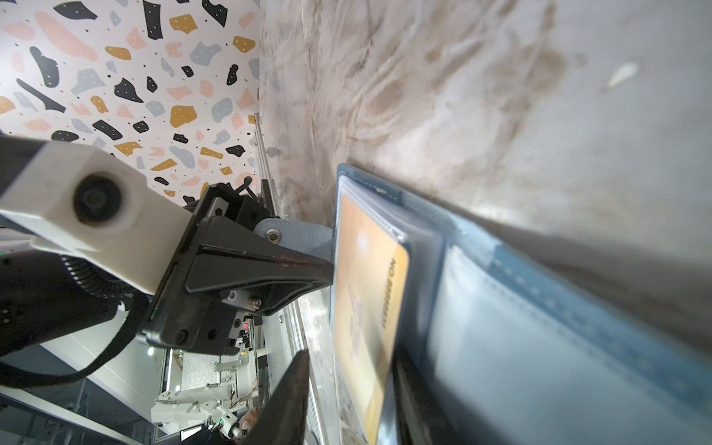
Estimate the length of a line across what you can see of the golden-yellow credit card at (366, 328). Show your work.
True size ≈ 8.5 cm
Opposite edges: (360, 419), (375, 222)
Size in pixels = √((375 - 360)² + (419 - 222)²) = 198 px
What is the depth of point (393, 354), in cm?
8.7
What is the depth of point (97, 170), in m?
0.102
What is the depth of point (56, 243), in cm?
10.1
